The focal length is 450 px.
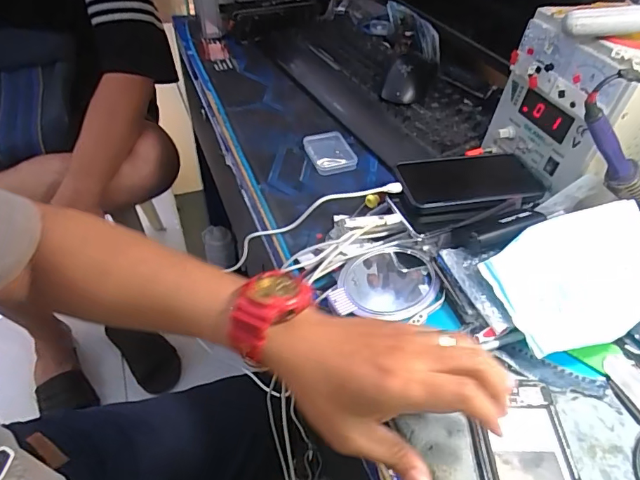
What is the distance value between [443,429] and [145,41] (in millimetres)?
877

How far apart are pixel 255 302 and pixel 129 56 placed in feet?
2.51

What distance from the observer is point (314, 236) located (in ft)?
1.65

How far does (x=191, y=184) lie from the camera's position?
1285 mm

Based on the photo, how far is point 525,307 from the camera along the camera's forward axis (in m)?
0.39

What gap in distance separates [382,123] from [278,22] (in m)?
0.30

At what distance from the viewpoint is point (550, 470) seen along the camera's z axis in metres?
0.33

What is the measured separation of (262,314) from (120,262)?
12.2 centimetres

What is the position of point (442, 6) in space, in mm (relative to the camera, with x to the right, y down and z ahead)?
(320, -609, 1137)

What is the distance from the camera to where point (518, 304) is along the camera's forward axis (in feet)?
1.28

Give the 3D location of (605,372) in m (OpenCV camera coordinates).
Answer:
(0.254, 0.118, 0.385)

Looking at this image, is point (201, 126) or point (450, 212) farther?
point (201, 126)

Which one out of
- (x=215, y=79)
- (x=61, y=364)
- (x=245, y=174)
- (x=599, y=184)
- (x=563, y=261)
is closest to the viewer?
(x=563, y=261)

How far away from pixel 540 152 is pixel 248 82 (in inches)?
18.49

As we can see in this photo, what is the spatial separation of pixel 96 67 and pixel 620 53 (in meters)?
0.87

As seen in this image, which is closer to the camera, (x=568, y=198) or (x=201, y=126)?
(x=568, y=198)

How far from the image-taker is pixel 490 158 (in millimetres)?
524

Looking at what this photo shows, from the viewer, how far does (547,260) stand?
40.7 cm

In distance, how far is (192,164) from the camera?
49.86 inches

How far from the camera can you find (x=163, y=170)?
2.902 ft

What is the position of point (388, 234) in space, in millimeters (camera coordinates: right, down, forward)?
(75, -7, 482)

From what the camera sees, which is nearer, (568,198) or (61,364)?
(568,198)

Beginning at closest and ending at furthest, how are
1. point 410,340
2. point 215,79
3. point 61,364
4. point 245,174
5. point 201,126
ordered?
point 410,340 < point 245,174 < point 215,79 < point 201,126 < point 61,364
